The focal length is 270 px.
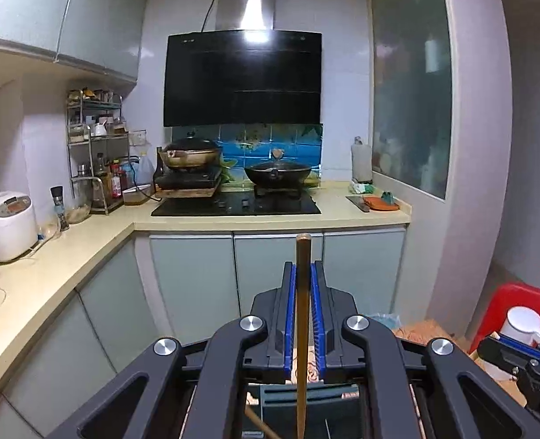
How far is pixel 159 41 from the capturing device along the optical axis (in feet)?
4.214

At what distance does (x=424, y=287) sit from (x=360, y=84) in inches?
46.45

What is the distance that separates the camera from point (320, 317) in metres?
0.093

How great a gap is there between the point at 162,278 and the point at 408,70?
1.455 metres

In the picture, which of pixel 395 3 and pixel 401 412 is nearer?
pixel 401 412

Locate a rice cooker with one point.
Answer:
(3, 224)

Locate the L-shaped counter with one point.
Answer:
(34,282)

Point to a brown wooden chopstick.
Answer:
(302, 353)

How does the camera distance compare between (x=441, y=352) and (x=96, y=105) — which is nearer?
(x=441, y=352)

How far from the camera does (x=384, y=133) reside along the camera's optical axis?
1.331 meters

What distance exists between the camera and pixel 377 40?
1238mm

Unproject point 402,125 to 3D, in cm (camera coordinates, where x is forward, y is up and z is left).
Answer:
(111.9, 43.8, -61.4)

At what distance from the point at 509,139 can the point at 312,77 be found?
101.3 cm

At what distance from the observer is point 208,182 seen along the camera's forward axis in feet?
3.795

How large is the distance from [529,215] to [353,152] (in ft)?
5.039

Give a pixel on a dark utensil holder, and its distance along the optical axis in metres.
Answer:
(281,413), 0.269 metres

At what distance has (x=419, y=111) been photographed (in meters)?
0.949

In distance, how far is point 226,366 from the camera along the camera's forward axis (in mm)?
66

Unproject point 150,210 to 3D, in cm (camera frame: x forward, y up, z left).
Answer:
(120.1, 3.6, 56.2)

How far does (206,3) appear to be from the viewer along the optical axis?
120.8cm

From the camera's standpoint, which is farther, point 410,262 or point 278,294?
point 410,262
